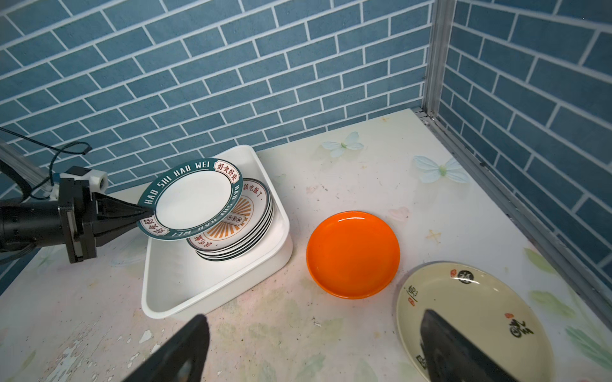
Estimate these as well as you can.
<question>The distance from the gripper fingertips to the pale yellow plate at (470, 311) is what? Measure in millimetres.</question>
<answer>290 mm.</answer>
